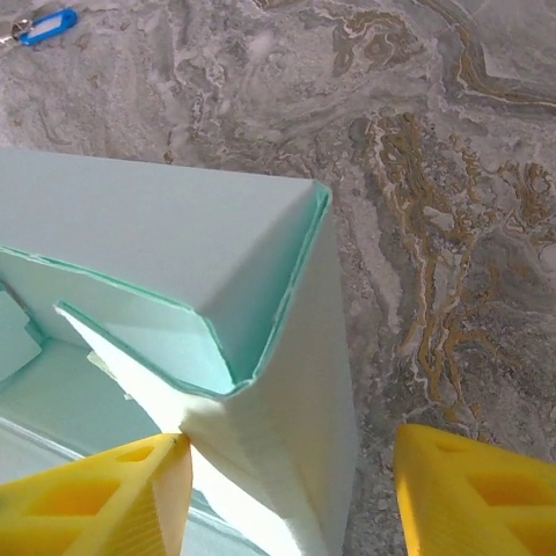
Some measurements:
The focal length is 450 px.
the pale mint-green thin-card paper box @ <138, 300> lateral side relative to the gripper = left
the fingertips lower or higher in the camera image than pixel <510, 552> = higher
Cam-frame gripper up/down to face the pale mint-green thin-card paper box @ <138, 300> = up
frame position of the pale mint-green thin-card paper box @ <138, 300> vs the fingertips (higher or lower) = higher
